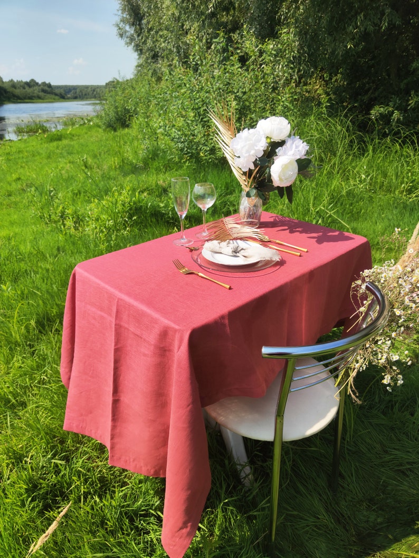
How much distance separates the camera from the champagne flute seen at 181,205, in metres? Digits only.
1.89
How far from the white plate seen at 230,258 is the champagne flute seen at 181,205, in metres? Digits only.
0.30
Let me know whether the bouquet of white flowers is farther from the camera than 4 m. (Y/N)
N
